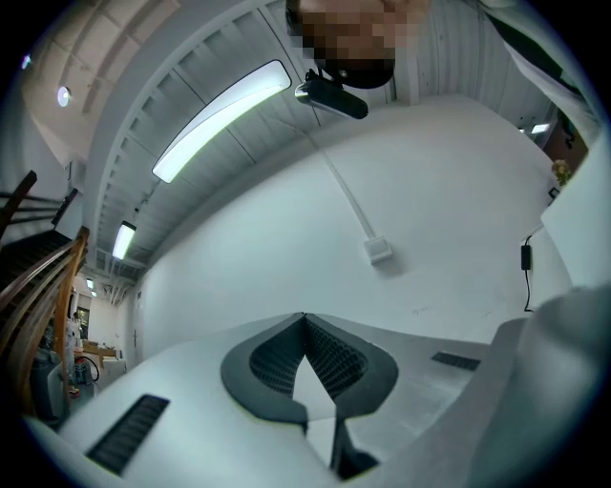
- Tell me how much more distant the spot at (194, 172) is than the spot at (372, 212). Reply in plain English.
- Along the viewing axis, the spot at (194, 172) lies beyond the spot at (372, 212) by 56.8 cm.
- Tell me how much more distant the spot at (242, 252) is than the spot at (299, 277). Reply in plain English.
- Along the viewing axis, the spot at (242, 252) lies beyond the spot at (299, 277) by 22.7 cm.
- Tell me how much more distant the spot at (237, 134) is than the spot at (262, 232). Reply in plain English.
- Along the viewing axis, the spot at (237, 134) lies beyond the spot at (262, 232) by 16.3 cm.
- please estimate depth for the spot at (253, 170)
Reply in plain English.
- Along the camera's viewing axis, the spot at (253, 170) is 126.3 cm out.
